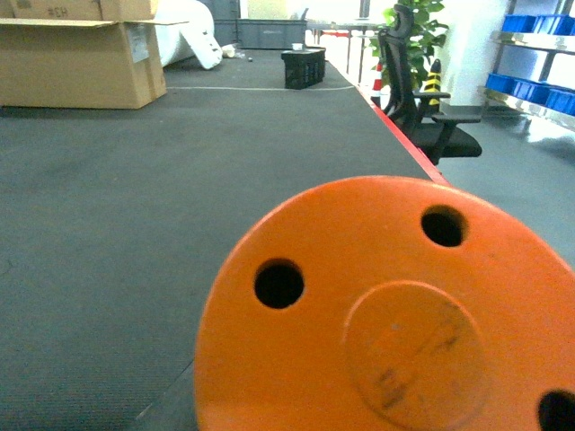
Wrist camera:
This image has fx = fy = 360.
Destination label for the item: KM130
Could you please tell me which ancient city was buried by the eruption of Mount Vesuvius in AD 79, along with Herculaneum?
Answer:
Pompeii, in Roman Italy
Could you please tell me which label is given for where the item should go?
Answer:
The item should go to the place labelled KM130.
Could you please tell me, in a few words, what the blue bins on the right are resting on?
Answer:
On metal shelves
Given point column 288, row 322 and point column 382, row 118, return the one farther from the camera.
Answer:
point column 382, row 118
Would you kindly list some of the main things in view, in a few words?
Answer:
Round orange object, cardboard boxes, chair, plant, shelves
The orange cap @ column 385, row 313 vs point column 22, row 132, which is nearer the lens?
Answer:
the orange cap @ column 385, row 313
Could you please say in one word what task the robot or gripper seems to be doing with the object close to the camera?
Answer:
Holding
